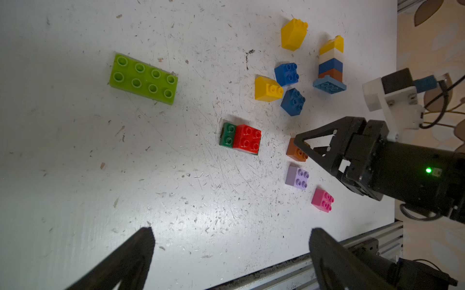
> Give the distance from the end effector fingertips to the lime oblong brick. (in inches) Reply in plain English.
6.7 inches.
